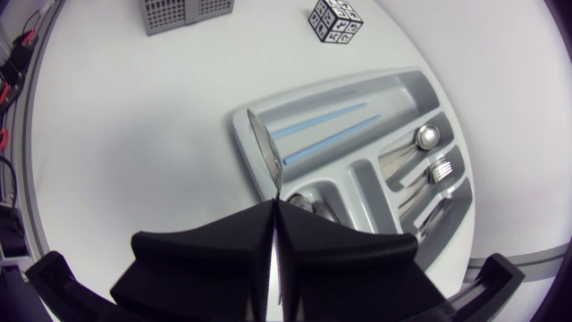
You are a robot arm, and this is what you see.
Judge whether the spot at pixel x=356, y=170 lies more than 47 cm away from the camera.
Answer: no
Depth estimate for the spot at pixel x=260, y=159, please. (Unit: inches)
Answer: The depth is 7.3 in.
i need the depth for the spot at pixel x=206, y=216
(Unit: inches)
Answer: Approximately 7.3 in.
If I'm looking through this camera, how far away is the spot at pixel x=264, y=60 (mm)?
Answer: The camera is 258 mm from the spot at pixel x=264, y=60.
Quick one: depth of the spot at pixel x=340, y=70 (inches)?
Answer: Roughly 11.6 in.
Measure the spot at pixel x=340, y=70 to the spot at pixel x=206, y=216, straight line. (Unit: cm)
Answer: About 27.9 cm.
